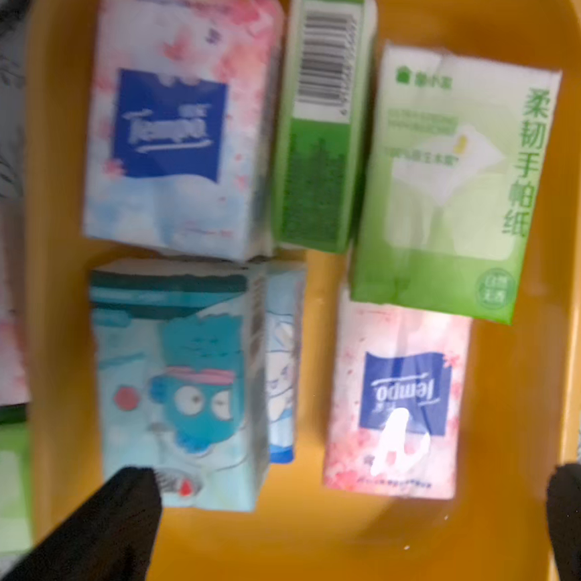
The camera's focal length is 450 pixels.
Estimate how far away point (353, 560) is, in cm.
19.1
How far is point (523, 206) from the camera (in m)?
0.129
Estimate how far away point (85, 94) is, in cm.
13.6
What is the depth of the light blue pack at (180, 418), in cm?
13.8
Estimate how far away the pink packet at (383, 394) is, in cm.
16.3
